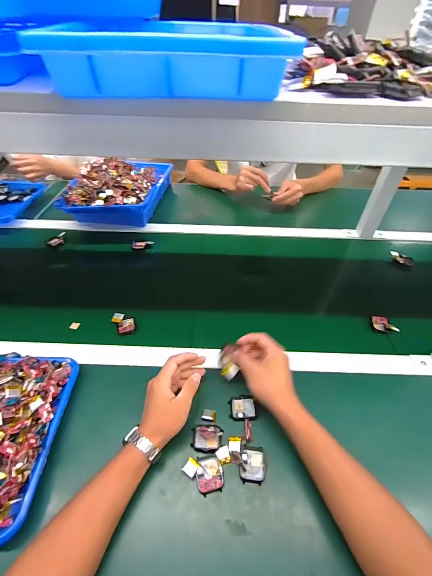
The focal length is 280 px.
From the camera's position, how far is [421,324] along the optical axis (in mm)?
548

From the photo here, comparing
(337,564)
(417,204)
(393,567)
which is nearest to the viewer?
(393,567)

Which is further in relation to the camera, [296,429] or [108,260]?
[108,260]

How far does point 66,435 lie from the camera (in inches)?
17.31

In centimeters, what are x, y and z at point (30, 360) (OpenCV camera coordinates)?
(-31.5, 12.3, 47.4)

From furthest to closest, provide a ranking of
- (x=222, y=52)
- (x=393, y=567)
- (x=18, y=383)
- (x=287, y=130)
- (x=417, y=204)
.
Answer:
(x=417, y=204) > (x=287, y=130) > (x=18, y=383) > (x=393, y=567) > (x=222, y=52)

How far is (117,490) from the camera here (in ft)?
1.127

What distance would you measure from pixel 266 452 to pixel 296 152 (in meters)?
1.131

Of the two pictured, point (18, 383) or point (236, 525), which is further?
point (18, 383)

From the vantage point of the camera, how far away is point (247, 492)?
0.385m

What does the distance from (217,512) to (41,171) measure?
41.65 inches

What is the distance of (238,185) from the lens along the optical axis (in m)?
0.882

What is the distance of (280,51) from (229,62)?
0.041m

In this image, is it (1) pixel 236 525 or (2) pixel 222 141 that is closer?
(1) pixel 236 525

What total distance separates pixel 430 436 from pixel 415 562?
242 millimetres

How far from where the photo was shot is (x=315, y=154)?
1.138 metres

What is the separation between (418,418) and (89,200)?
0.855 meters

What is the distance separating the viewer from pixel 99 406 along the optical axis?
0.486 metres

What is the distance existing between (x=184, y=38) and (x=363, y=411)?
0.625 meters

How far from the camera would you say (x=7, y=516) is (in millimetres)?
352

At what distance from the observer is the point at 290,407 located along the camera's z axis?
397 millimetres

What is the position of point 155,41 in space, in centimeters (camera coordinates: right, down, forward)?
(-4.7, -19.2, 21.7)

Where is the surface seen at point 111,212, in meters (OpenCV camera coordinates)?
(-0.280, -0.203, 0.751)
